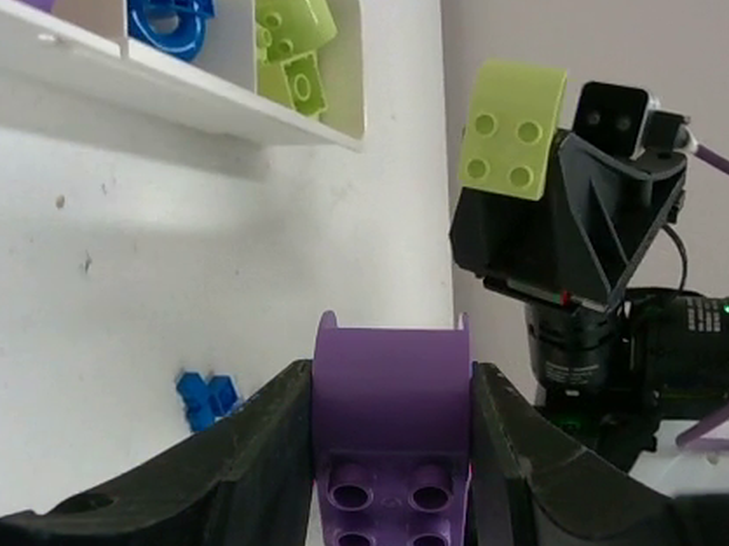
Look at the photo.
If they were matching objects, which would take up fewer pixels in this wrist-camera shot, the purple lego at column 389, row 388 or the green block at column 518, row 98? The green block.
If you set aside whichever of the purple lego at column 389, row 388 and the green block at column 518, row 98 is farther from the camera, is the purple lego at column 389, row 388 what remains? Yes.
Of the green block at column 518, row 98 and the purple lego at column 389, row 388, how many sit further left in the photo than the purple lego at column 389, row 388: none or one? None.
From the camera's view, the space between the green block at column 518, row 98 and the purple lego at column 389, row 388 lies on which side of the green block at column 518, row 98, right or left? Left.
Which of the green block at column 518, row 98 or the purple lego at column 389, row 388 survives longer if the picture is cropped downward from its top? The purple lego.
